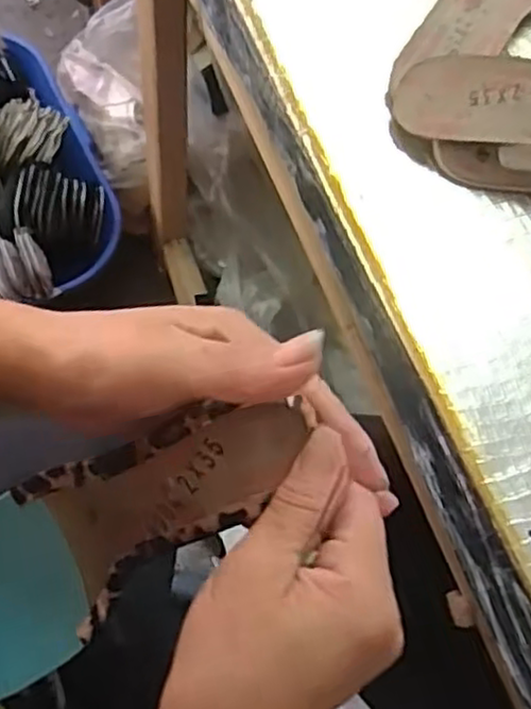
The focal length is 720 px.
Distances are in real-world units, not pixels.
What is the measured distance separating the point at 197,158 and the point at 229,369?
732mm

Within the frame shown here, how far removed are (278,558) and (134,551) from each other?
0.093 metres

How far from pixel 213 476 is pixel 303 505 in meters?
0.047

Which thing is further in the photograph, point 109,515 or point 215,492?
point 109,515

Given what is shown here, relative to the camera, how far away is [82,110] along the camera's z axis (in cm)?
107.4

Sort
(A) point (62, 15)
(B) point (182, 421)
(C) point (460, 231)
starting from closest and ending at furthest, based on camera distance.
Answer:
(B) point (182, 421) → (C) point (460, 231) → (A) point (62, 15)

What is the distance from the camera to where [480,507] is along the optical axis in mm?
360

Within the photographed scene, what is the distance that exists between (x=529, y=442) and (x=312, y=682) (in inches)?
6.81

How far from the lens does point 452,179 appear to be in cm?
42.1

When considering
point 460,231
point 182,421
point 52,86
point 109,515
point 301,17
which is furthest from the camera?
point 52,86

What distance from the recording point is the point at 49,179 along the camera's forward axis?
990mm

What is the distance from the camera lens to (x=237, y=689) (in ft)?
0.826

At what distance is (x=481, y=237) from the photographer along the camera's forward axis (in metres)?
0.409

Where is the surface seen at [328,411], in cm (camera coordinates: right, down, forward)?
(2.5, 2.3, 30.0)

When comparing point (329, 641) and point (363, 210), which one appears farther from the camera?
point (363, 210)

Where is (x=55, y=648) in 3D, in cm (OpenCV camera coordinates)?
(-10.2, 14.1, 35.3)

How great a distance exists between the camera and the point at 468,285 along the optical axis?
0.396 metres

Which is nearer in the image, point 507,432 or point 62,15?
point 507,432

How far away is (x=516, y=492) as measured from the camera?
35.9 cm

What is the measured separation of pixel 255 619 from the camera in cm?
25.9

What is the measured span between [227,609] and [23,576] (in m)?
0.140

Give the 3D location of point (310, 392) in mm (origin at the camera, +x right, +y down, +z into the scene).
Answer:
(17, 15, 300)

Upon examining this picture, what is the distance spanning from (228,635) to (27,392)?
128 millimetres
